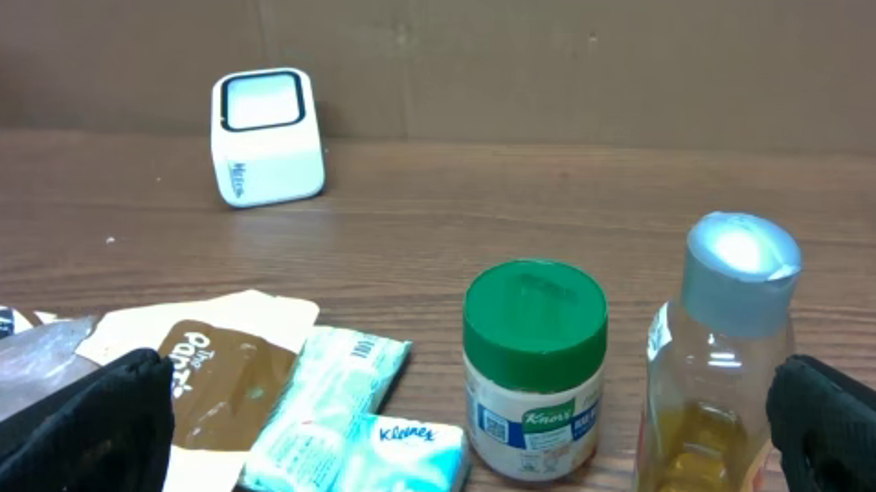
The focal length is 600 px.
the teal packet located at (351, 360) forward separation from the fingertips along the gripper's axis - 17.3 cm
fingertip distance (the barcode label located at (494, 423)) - 18.5 cm
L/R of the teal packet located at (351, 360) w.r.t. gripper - left
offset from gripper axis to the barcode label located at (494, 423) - right: 0.3 cm and down: 14.1 cm
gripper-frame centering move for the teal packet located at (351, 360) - left: 7.3 cm and down: 15.6 cm
